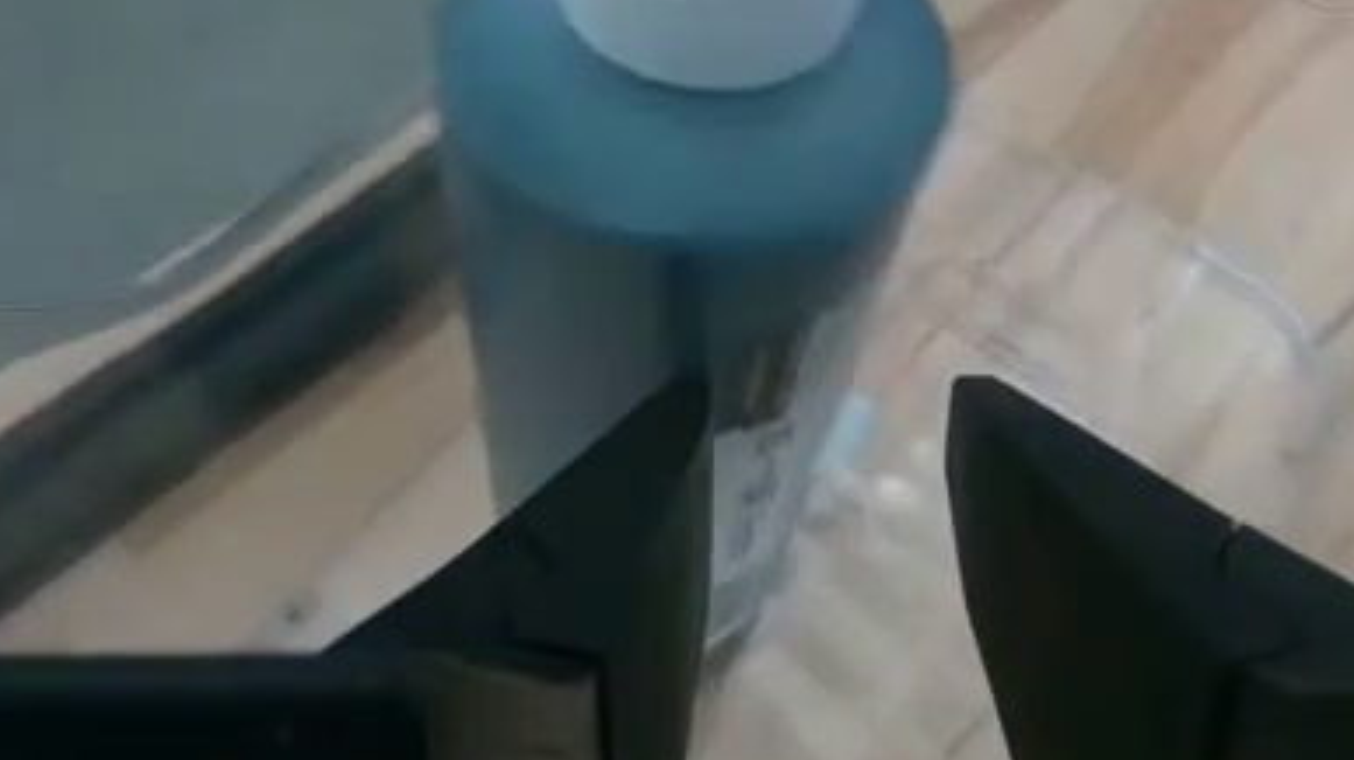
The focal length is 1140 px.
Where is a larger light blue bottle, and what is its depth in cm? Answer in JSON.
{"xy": [690, 33], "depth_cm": 8.8}
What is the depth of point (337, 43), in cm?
143.5
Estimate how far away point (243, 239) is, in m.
0.228
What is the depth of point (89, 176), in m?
1.274
